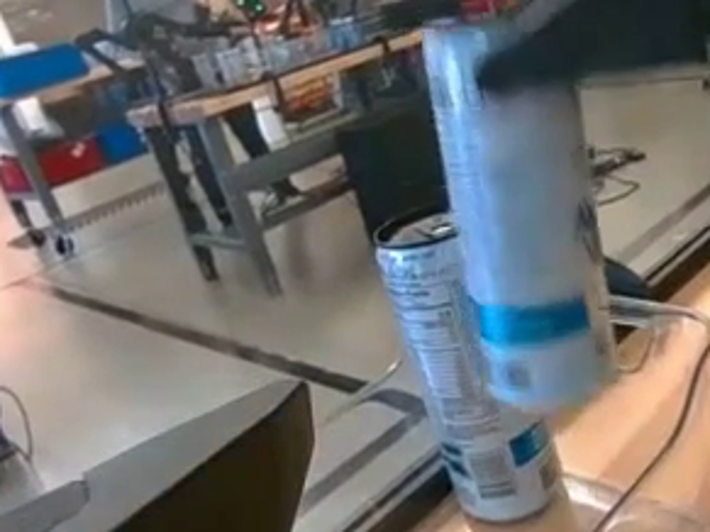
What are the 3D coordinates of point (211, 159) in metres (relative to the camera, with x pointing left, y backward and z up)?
(0.600, -3.669, 0.462)

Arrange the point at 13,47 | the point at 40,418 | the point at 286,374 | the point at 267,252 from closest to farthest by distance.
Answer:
1. the point at 286,374
2. the point at 40,418
3. the point at 267,252
4. the point at 13,47

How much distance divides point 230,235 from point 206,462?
3.80 meters

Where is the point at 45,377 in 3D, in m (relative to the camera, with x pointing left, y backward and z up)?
(1.232, -3.552, -0.457)

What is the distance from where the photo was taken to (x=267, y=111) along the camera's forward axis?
150.05 inches

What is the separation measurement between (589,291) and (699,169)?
3462 millimetres

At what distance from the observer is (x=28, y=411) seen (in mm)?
3273

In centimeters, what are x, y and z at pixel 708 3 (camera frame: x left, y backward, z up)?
(-10.7, -22.6, 8.1)

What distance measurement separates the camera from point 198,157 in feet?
12.59

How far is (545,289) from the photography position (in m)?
0.28

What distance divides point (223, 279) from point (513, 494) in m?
3.75

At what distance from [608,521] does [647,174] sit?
3445mm

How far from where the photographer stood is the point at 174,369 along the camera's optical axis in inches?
126.03

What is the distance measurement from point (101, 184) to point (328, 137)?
1.81 meters

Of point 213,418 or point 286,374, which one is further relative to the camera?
point 286,374

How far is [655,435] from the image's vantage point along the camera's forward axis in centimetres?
41.7

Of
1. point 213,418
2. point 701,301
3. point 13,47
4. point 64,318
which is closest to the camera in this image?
point 213,418

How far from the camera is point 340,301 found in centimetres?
333.3

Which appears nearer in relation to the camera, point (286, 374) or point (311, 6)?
point (286, 374)

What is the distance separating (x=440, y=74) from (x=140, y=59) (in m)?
3.87

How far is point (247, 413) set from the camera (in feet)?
0.32

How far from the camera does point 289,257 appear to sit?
3982mm

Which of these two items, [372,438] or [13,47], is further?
[13,47]
